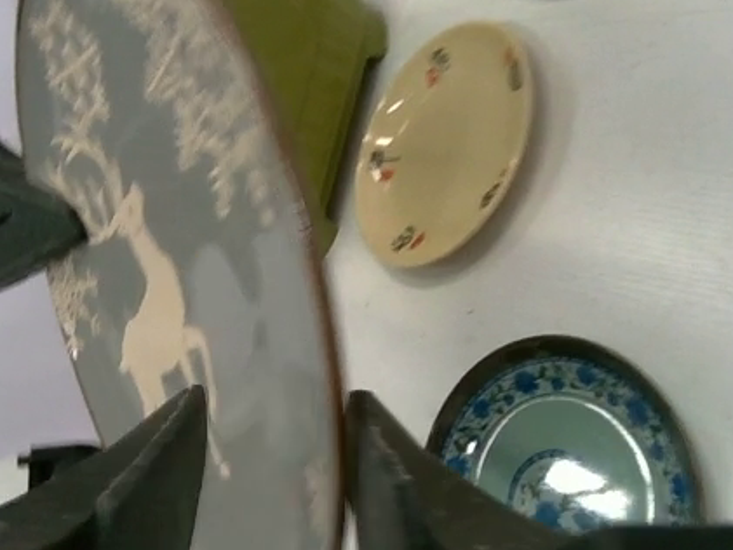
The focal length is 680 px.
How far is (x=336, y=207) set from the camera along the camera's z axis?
1.733 feet

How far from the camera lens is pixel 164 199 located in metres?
0.197

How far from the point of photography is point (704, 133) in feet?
0.986

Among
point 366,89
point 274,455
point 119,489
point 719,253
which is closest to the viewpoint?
point 119,489

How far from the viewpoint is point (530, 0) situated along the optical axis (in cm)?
40.8

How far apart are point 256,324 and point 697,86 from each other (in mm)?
242

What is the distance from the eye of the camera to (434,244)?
0.410 metres

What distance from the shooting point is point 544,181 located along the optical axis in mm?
366

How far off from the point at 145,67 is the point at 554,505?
9.81 inches

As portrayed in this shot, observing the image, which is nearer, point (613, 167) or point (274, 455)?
point (274, 455)

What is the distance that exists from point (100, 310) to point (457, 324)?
8.05 inches

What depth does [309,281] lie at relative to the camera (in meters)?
0.132

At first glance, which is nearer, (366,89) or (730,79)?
(730,79)

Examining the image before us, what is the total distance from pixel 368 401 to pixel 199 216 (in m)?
0.076

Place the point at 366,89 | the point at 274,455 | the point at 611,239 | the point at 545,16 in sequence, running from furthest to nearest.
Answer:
the point at 366,89 → the point at 545,16 → the point at 611,239 → the point at 274,455

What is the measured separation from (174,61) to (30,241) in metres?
0.140

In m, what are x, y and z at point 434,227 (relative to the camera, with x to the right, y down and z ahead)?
(0.040, -0.029, 0.423)

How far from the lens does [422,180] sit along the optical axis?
0.446 metres

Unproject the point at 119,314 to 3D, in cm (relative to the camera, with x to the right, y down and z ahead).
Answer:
(-9.4, 1.5, 25.1)

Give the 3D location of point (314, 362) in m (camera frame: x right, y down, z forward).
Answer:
(-0.011, 0.018, 0.137)

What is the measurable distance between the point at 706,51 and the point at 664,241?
8.3 centimetres

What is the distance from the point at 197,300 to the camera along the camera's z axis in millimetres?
193
